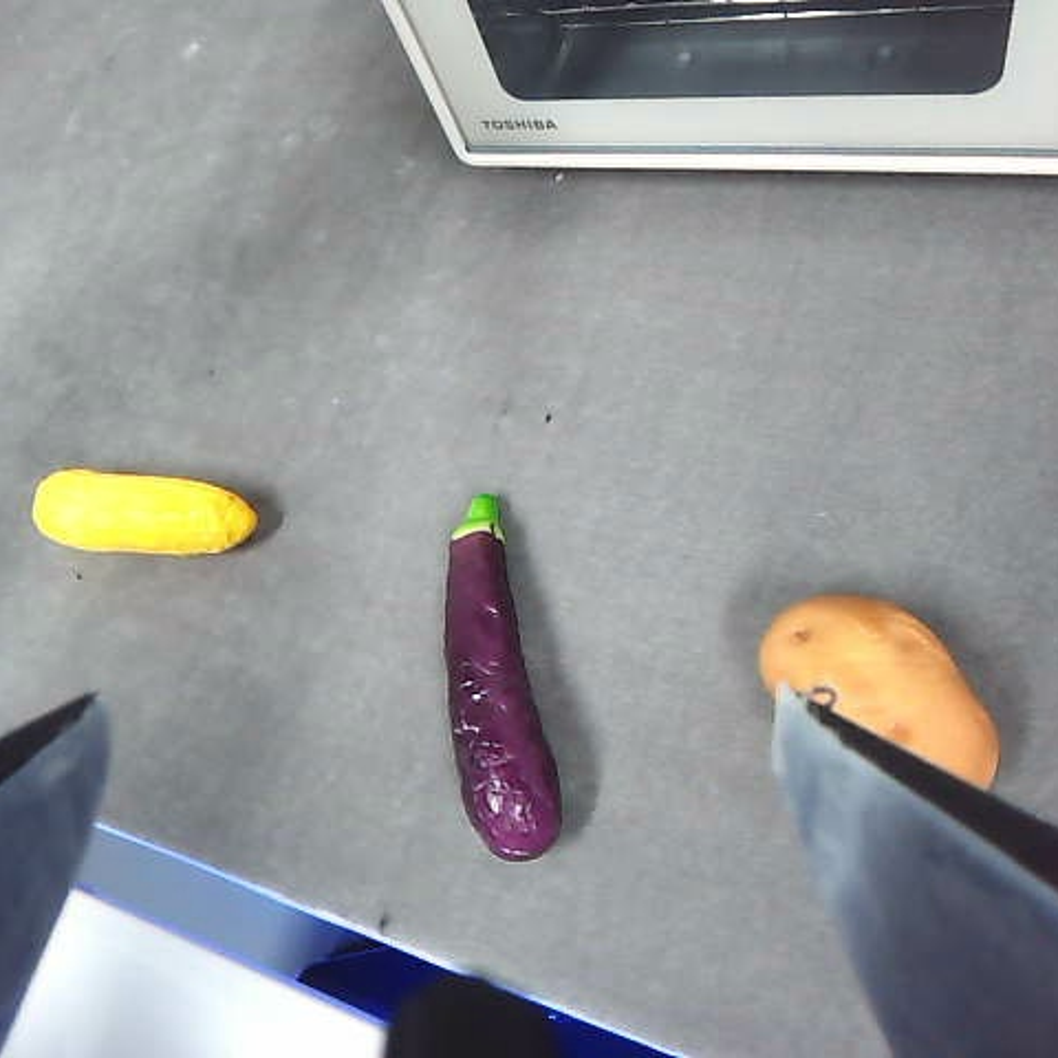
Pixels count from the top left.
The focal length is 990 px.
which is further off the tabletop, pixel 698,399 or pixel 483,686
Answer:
pixel 483,686
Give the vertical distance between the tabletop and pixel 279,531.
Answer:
around 0 mm
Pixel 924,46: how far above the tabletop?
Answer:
around 95 mm
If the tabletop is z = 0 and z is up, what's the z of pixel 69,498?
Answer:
around 44 mm
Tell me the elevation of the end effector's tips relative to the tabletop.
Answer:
around 301 mm
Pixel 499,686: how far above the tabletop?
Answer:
around 37 mm
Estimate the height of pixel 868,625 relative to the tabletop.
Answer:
around 52 mm
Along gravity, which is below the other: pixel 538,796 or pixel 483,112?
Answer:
pixel 538,796
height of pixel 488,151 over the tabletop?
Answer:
around 35 mm
